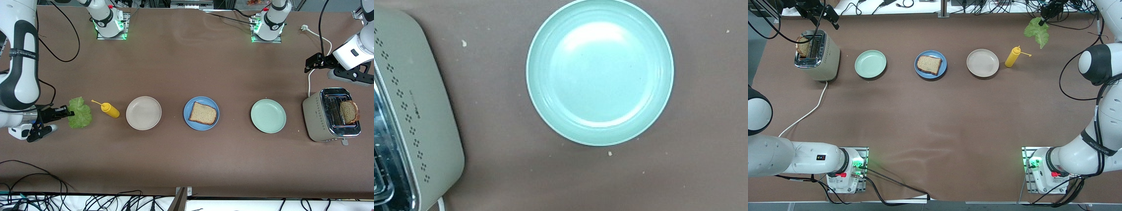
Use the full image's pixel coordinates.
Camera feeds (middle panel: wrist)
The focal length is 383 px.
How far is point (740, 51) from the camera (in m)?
0.540
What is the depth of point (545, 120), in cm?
52.0
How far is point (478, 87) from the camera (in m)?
0.531
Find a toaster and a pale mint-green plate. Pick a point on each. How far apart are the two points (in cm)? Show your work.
Toaster: pixel (428, 115), depth ≈ 43.7 cm
Pale mint-green plate: pixel (600, 71), depth ≈ 53.0 cm
Offset across the image ≈ 20.9 cm
Depth offset = 53.0 − 43.7 = 9.3 cm
Straight-line distance = √(offset across the image² + depth offset²) = √(20.9² + 9.3²) = 22.9 cm
